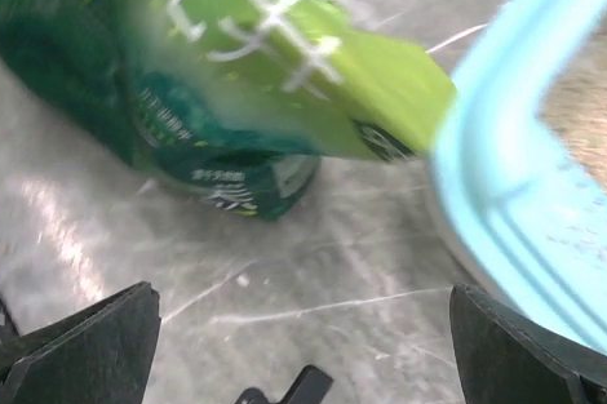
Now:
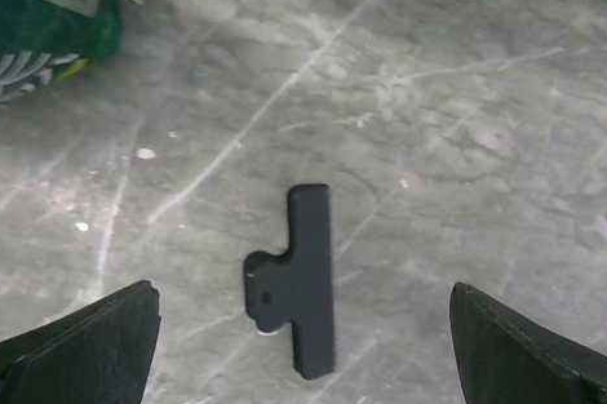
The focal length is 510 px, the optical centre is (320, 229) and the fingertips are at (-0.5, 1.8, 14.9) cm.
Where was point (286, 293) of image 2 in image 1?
out of view
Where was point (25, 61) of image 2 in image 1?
[242, 195]
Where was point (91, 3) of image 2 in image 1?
[289, 192]
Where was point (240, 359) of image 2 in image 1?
out of view
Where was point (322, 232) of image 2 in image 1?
out of view
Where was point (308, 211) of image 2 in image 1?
[309, 387]
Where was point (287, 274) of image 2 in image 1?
out of view
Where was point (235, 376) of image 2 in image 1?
out of view
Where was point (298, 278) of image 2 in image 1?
out of view
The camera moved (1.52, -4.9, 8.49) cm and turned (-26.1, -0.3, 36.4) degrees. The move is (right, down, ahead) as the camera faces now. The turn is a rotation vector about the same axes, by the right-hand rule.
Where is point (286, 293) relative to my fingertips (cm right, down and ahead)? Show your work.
Same point in image 1: out of view, so can't triangulate
Depth ~ 24.6 cm
Right of the camera = (x - centre x) * depth / focal length = (286 - 320) * 24.6 / 510 = -1.6 cm
Down from the camera = (y - centre y) * depth / focal length = (293 - 229) * 24.6 / 510 = 3.1 cm
From the fingertips = (right, down, depth) - fingertips = (-1.6, 3.1, 24.6) - (-0.5, 1.8, 14.9) = (-1.1, 1.3, 9.7) cm
If I closed now, would that point be between the fingertips? no
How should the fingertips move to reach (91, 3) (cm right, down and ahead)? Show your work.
Same point in image 1: (289, 192)
Lens distortion: small
Corrected for the turn = (289, 192) rotated by (26.1, 0.3, -36.4) degrees = (191, -19)
Disparity in x = 191 - 91 = 100 px
Pixels from centre = 191 - 320 = -129 px
Depth = (focal length * move right - pixels from centre * move ahead) / disparity = (510 * 1.52 - (-129) * 8.49) / 100 = (775.2 - (-1095.21)) / 100 = 1870.41 / 100 = 18.7 cm
Right of the camera ~ -8.6 cm
Down from the camera ~ -8.5 cm
From the fingertips = (right, down, depth) - fingertips = (-8.6, -8.5, 18.7) - (-0.5, 1.8, 14.9) = (-8.1, -10.3, 3.8) cm
If I closed now, would that point be between the fingertips? no
